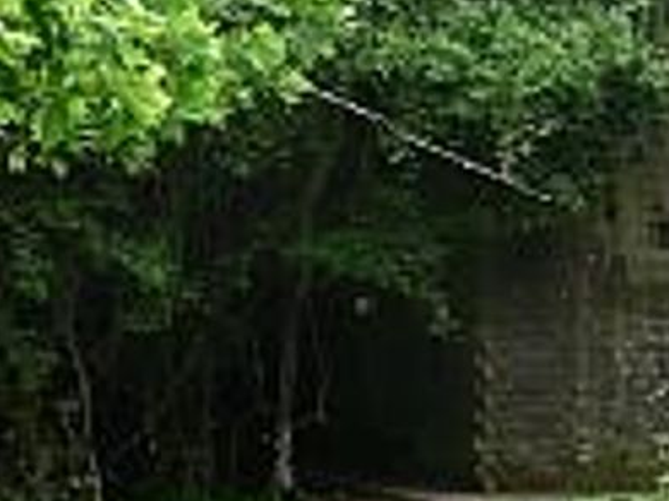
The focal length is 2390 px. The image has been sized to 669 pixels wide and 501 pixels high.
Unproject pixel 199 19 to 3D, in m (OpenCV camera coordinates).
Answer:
(-0.54, -0.93, 9.73)

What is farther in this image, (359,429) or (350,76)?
(359,429)

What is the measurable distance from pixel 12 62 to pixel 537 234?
1169cm

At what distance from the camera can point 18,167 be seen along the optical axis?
48.4 feet

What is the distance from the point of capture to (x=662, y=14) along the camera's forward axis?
2027 cm

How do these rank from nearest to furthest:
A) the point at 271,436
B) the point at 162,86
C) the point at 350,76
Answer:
the point at 162,86 → the point at 350,76 → the point at 271,436

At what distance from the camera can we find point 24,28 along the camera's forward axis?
28.7ft

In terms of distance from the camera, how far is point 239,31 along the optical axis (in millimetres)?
11589

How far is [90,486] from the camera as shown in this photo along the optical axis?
19838mm

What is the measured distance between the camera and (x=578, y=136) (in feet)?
63.0

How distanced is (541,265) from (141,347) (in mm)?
3581

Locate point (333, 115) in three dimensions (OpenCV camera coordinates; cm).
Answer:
(-1, -108, 1924)

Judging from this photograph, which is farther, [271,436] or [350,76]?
[271,436]

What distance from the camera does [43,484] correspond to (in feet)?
64.3

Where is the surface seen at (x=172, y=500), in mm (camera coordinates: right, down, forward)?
(-1405, 2164, 20778)

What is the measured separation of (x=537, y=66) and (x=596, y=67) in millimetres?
688

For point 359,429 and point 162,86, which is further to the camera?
point 359,429

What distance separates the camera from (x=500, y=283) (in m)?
20.3

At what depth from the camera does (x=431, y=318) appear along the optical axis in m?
20.5

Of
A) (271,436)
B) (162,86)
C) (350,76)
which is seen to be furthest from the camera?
(271,436)

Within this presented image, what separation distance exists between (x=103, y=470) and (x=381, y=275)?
3.48 meters

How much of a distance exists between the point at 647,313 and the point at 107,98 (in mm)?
11702

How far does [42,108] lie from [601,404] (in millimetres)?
11541
